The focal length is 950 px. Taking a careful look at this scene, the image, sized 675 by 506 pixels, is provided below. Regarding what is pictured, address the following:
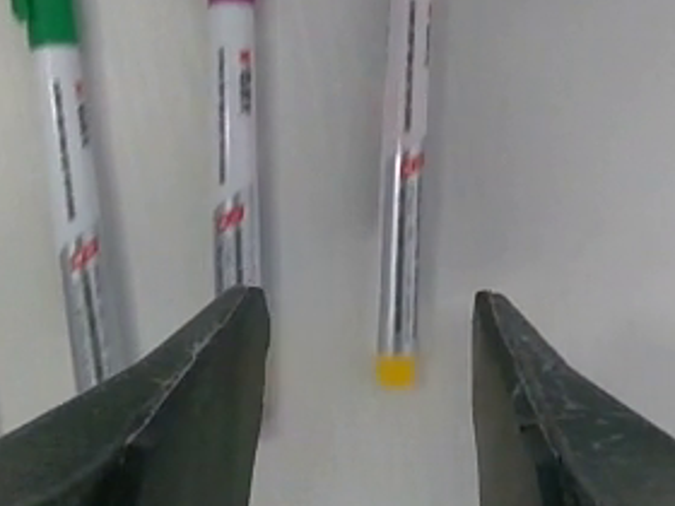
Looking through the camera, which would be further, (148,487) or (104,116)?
(104,116)

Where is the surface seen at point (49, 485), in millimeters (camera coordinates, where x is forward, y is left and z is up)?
(78, 23, -18)

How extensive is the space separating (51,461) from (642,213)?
0.179 m

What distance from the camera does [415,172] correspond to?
0.225 metres

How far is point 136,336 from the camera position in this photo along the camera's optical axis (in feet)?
0.730

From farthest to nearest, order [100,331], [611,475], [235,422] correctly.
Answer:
[100,331], [235,422], [611,475]

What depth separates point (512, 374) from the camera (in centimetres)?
10.5

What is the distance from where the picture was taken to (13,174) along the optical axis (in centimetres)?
22.0

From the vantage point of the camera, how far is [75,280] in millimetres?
215

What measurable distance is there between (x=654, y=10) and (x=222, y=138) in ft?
0.365

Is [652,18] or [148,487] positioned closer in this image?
[148,487]

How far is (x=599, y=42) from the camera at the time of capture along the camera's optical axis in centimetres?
22.8

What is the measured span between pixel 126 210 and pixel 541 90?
0.103 metres

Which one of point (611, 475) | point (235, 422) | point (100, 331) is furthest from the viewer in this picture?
point (100, 331)

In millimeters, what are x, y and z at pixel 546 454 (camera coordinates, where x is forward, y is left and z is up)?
(83, -18, -18)

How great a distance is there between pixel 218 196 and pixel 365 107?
0.041 m

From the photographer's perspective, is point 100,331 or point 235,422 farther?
point 100,331

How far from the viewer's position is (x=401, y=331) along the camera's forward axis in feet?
0.735

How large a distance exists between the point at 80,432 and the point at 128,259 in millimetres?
133

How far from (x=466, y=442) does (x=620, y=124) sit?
3.41 inches

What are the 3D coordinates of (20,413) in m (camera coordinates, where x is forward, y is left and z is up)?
(0.221, 0.071, -0.036)

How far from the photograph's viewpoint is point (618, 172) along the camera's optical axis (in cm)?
22.9

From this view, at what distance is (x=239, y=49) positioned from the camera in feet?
0.707
